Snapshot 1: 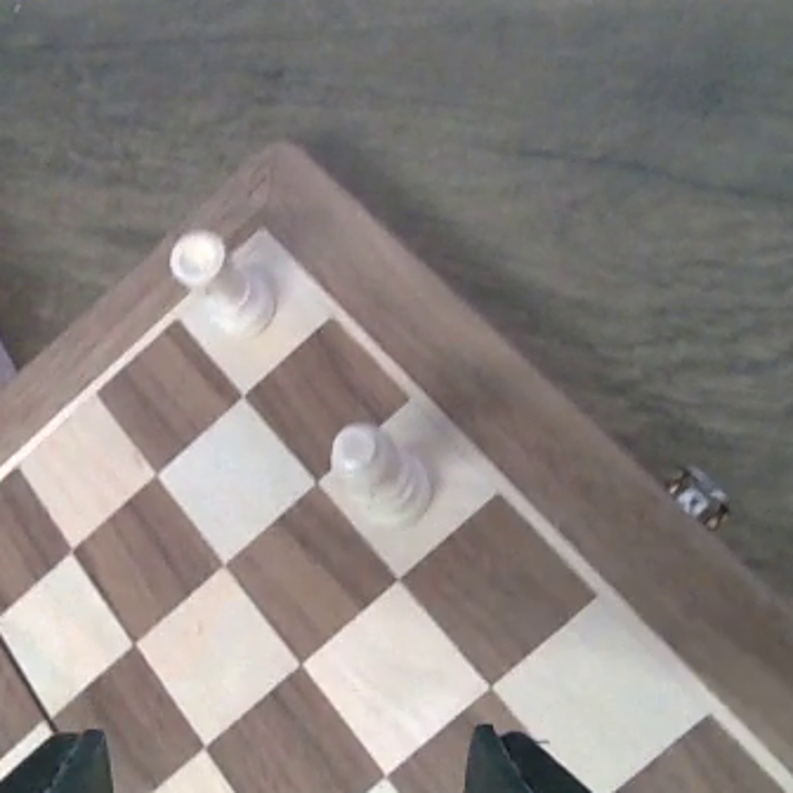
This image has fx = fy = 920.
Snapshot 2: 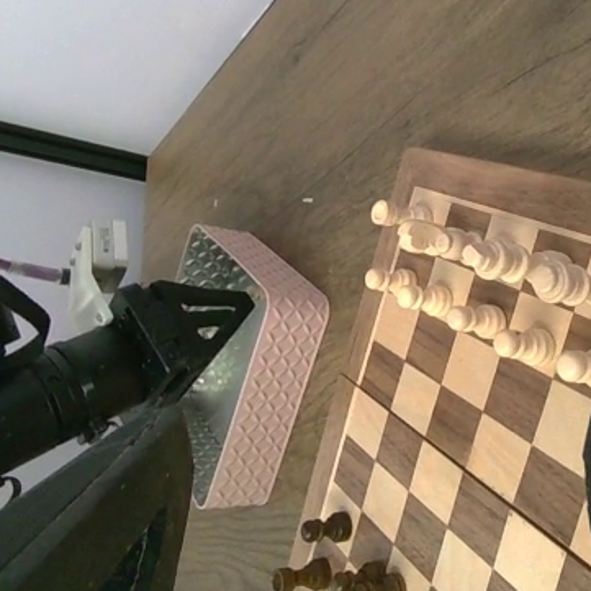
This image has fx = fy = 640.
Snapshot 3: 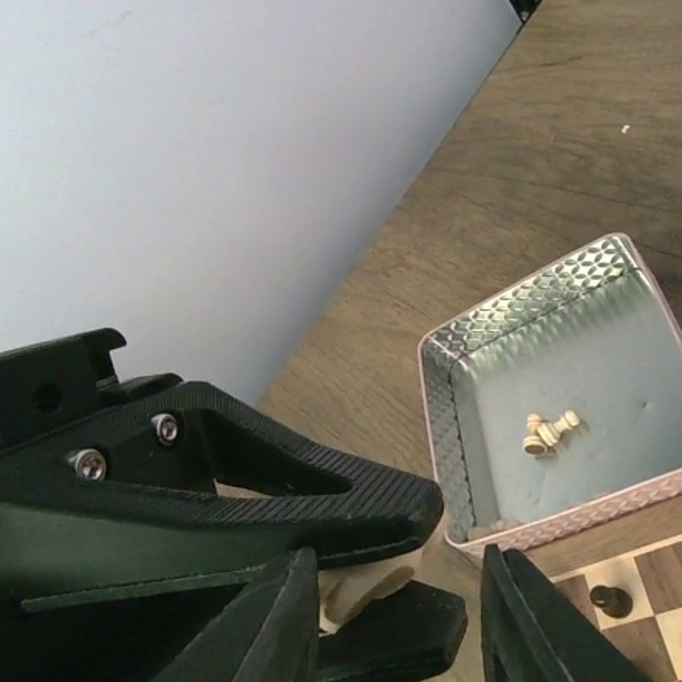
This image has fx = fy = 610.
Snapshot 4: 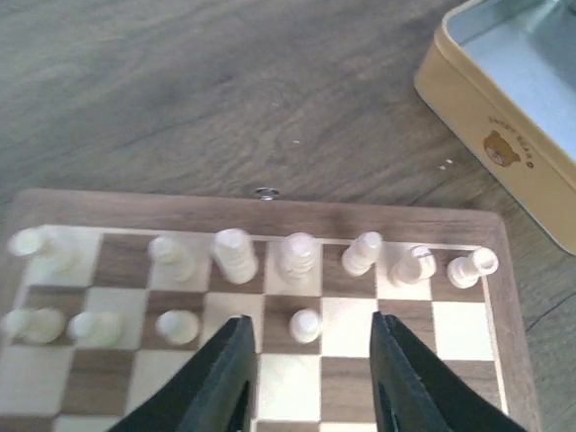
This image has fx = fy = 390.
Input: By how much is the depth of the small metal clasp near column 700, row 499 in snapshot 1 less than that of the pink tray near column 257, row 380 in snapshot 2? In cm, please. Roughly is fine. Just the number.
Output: 23
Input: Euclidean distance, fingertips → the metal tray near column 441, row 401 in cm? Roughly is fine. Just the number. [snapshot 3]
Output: 37
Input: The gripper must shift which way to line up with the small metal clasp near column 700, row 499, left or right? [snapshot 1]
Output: right
